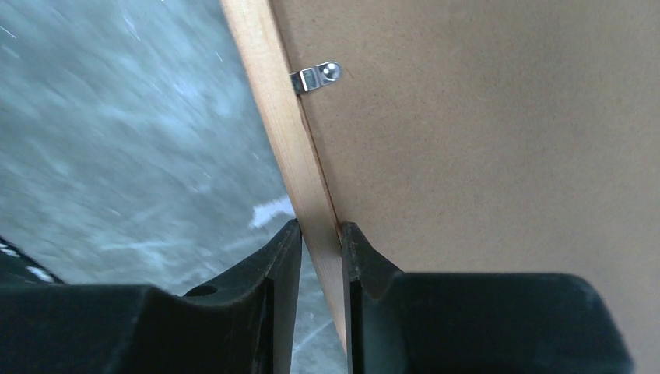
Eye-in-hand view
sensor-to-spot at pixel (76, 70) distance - 5.7 inches
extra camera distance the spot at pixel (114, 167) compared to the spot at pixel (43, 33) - 1.0 inches
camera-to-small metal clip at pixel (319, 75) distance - 5.6 inches
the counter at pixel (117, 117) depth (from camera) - 6.0 inches
